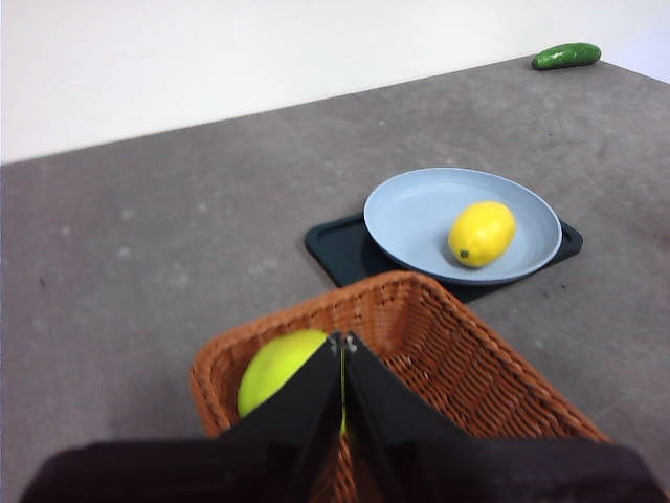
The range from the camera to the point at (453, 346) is 35.1 cm.
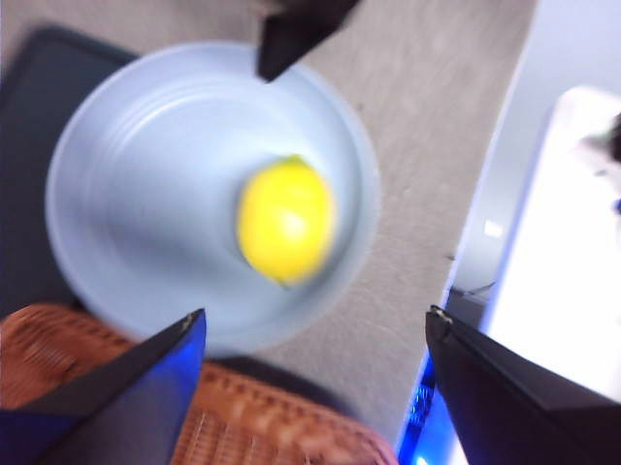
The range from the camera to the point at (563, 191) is 40.2 cm.
